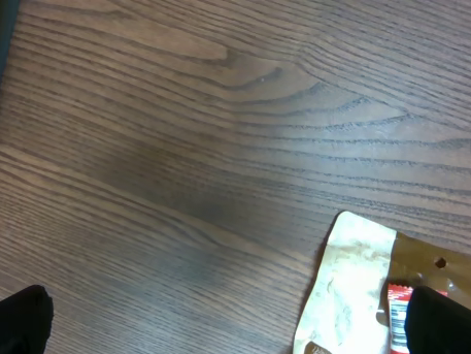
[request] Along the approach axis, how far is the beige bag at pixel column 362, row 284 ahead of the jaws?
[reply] 117 millimeters
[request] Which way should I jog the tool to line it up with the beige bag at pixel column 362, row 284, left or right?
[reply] Right
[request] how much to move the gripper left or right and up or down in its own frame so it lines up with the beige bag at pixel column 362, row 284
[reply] 101 millimeters to the right, then 99 millimeters down
